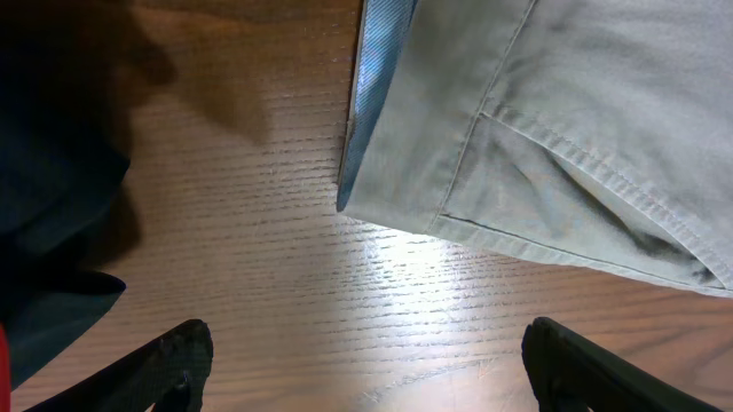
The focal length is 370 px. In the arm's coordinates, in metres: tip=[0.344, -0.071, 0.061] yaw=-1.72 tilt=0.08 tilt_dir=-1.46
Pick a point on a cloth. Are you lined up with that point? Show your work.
Cloth: at (548, 155)
Spot straight below the gripper: (354, 214)
Offset right in the picture ≈ 0.080 m
Offset up in the picture ≈ 0.026 m
Picture right, in the arm's axes = (cos(yaw), sin(yaw)) = (cos(-1.72), sin(-1.72)) = (-0.149, -0.989)
Picture up, in the arm's axes = (-sin(yaw), cos(yaw)) = (0.989, -0.149)
Move = offset right × picture right + offset up × picture up = 0.080 × (-0.149, -0.989) + 0.026 × (0.989, -0.149) = (0.014, -0.083) m
Goal = tip + move = (0.344, -0.071) + (0.014, -0.083) = (0.358, -0.154) m
Distance to move = √(0.014² + (-0.083)²) = 0.084 m
Lined up (within 0.02 m)? 0.084 ≥ 0.02, so no
